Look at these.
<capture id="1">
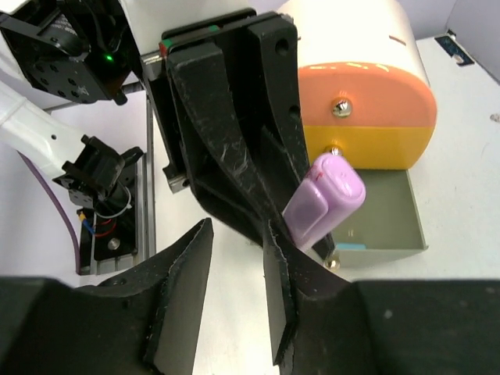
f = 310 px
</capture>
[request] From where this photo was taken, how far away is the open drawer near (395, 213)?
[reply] 16.4 inches
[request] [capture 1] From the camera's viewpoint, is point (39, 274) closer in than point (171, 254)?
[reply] no
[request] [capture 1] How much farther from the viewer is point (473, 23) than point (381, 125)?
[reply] 12.2 inches
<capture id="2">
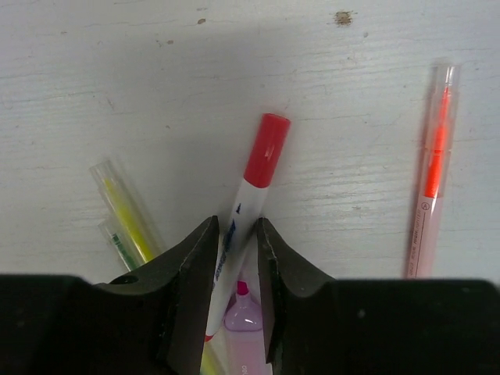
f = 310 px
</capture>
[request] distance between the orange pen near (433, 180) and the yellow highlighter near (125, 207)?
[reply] 5.6 inches
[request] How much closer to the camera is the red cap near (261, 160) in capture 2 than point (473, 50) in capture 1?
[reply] 21.2 inches
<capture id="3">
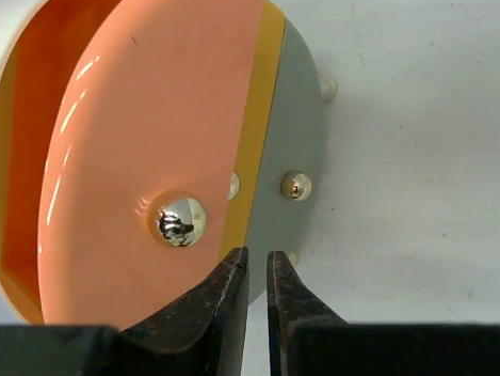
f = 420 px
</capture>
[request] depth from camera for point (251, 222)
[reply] 11.8 inches
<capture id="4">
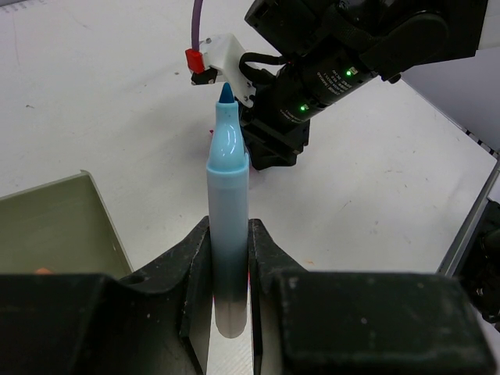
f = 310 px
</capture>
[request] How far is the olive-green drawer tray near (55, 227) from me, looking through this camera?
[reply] 10.8 inches
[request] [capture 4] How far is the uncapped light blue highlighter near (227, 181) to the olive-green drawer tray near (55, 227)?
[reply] 9.5 inches
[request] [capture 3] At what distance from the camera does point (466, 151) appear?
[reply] 11.1 inches
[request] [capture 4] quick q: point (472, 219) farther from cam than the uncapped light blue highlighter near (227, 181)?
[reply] yes
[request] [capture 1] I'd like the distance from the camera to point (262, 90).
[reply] 5.8 inches
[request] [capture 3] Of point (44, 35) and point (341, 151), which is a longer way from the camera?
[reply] point (341, 151)
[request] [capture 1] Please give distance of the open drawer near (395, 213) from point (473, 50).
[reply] 20.4 inches
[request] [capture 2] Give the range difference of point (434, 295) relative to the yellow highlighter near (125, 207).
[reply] -4.5 inches
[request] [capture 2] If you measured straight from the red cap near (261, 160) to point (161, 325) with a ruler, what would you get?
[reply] 3.4 inches
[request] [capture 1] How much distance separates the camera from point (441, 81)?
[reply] 24.5 inches
